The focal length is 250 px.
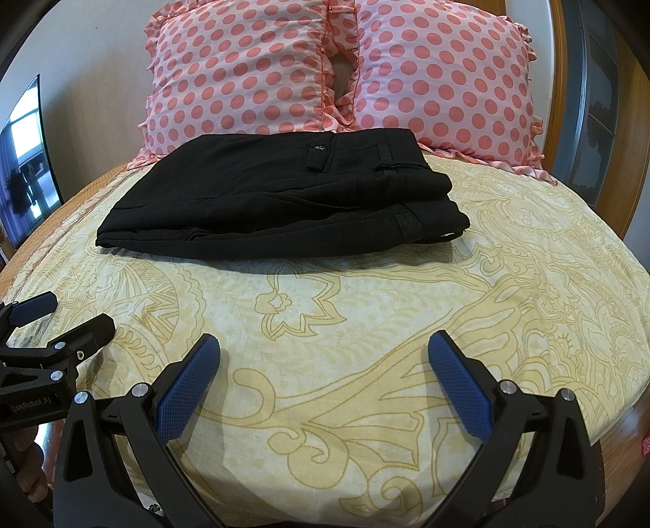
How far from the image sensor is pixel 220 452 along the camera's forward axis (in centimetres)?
7.2

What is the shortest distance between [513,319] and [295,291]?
128mm

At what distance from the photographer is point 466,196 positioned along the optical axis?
0.24m

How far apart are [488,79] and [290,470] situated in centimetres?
55.0

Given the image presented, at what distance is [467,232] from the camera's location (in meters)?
0.17

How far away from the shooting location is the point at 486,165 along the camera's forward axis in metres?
0.35

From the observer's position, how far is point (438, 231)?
14.6 centimetres

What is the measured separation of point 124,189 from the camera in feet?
1.04

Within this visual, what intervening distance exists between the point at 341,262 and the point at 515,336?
116 millimetres

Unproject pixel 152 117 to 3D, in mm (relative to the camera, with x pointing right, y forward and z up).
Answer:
(-385, 386, 327)

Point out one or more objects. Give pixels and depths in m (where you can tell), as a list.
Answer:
- wooden headboard (497,6)
- yellow patterned bedspread (366,325): 0.124 m

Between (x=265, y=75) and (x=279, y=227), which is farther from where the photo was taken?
(x=265, y=75)

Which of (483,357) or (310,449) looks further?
(483,357)

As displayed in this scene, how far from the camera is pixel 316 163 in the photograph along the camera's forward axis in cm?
22.8

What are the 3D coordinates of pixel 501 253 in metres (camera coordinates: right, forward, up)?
(0.140, 0.163, 0.009)

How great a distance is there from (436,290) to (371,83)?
41.7 centimetres

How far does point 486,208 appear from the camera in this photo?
0.730 feet

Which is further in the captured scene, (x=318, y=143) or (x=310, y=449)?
(x=318, y=143)
